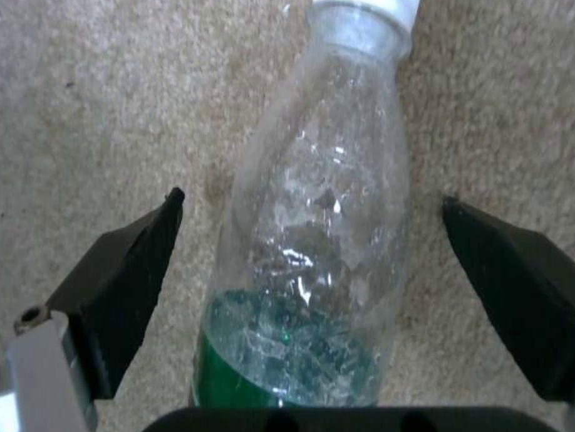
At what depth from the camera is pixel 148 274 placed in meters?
0.09

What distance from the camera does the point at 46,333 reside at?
0.06m

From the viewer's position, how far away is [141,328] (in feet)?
0.30

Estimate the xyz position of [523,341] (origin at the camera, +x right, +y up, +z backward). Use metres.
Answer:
(0.065, -0.026, -0.081)

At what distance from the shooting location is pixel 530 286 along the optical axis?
78mm

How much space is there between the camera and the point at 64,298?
72 millimetres

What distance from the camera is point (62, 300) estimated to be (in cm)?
7.1

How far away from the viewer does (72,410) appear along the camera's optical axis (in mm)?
56

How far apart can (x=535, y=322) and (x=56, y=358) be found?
0.367ft

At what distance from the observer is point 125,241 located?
3.53 inches

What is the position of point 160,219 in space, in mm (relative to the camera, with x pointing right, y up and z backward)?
(-43, -1, -103)

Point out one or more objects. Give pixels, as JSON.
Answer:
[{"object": "bottle", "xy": [321, 238]}]
